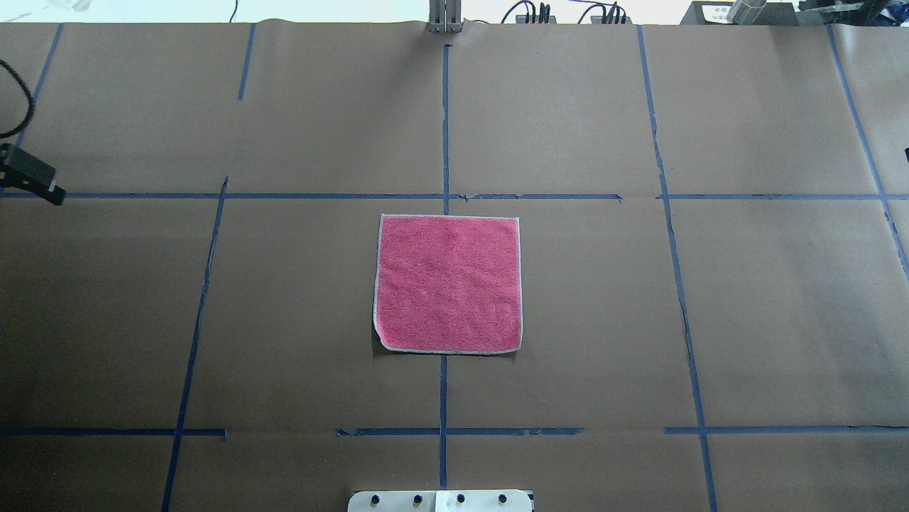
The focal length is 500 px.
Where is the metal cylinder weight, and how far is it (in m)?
(742, 12), 1.077 m
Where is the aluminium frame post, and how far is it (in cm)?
(444, 15), 99.0 cm
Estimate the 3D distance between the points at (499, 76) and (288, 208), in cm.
48.3
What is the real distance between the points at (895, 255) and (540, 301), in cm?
62.8
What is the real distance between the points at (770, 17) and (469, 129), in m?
0.736
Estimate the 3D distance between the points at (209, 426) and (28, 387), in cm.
29.0
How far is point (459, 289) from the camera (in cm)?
82.9
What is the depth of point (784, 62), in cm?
101.5
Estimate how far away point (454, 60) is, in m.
1.008
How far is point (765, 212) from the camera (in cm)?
89.2
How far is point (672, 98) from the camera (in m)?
0.976
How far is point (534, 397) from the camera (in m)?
0.776
